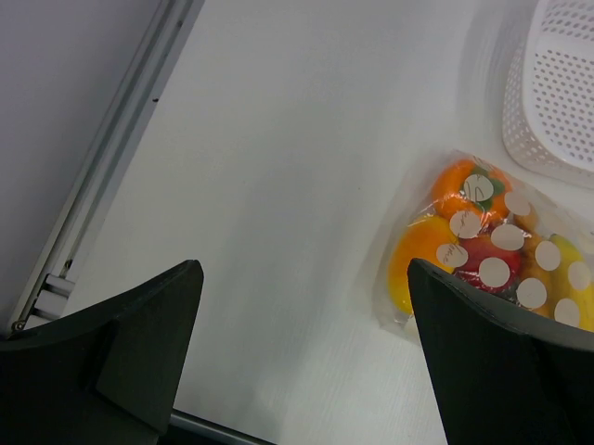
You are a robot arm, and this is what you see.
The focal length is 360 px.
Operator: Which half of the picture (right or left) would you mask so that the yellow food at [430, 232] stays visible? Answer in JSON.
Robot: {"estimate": "left"}
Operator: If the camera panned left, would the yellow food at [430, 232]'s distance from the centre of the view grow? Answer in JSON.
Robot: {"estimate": "yes"}
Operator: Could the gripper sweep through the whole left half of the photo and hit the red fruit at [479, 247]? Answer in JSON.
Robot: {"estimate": "no"}
